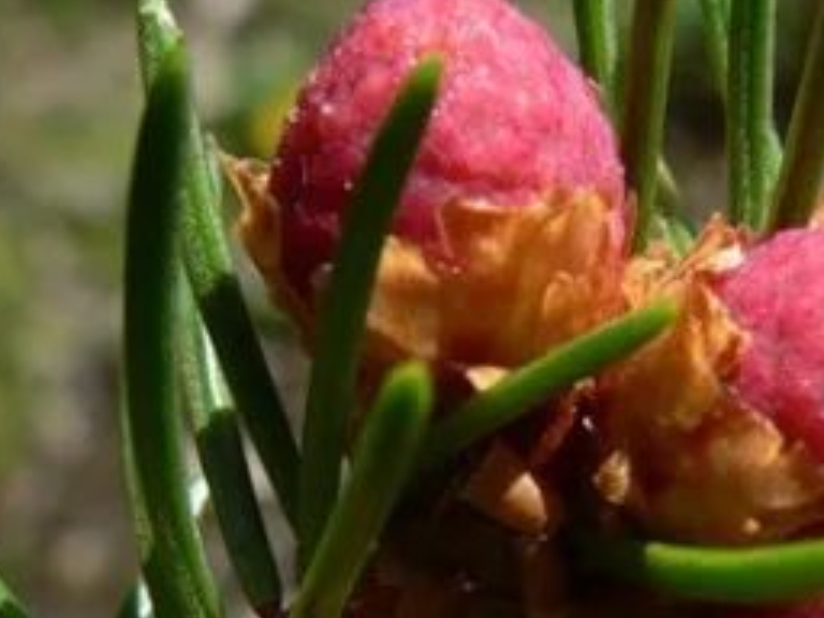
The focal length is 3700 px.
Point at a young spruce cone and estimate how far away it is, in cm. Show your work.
Pixel: (465, 188)
Edges: (365, 8), (542, 352)
Size in the image = sqrt((542 - 365)**2 + (352 - 8)**2) = 387 px
Real size ~ 1.2 cm
Depth = focal length * real size / size in the image = 3700 * 1.2 / 387 = 11.5 cm
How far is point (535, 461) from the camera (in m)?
0.114
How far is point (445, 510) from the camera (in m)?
0.116
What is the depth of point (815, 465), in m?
0.110
